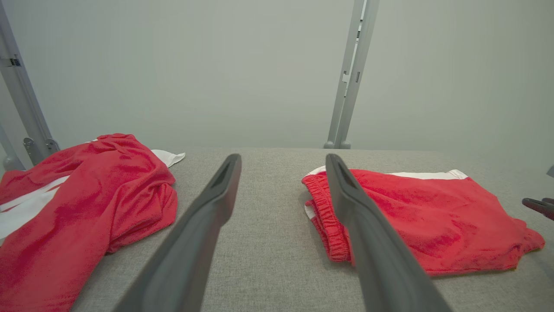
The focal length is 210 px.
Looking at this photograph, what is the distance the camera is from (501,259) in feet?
0.699

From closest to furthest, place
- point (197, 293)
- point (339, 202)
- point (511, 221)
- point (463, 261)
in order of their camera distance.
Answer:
point (197, 293)
point (339, 202)
point (463, 261)
point (511, 221)

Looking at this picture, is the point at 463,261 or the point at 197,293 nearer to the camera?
the point at 197,293

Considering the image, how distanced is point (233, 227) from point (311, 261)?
3.84 inches

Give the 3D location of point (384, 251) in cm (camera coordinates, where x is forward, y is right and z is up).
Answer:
(6.1, 3.2, -3.0)

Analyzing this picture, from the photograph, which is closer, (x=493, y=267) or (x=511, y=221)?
(x=493, y=267)

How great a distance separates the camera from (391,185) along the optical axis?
0.300 m

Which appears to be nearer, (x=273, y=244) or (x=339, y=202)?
(x=339, y=202)

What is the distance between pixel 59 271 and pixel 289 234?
22.2 centimetres

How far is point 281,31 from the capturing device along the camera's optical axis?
634 millimetres

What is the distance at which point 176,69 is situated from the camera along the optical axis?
0.647 metres

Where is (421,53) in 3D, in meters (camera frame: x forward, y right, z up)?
(0.706, 0.494, 0.325)

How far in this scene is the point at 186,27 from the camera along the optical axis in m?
0.600

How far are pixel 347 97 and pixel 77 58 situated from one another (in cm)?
86.1

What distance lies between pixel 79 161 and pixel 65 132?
0.631 meters

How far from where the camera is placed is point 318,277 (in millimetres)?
210

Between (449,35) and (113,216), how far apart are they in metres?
0.995

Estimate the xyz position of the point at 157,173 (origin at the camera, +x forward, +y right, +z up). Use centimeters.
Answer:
(26.7, -15.2, -3.1)

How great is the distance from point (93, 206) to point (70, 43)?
2.062 feet

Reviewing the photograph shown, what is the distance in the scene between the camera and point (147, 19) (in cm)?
57.9

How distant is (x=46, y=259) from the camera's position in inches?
7.40

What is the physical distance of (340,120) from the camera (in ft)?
2.604

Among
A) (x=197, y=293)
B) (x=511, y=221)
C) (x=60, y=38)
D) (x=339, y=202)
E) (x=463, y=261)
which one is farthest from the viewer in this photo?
(x=60, y=38)
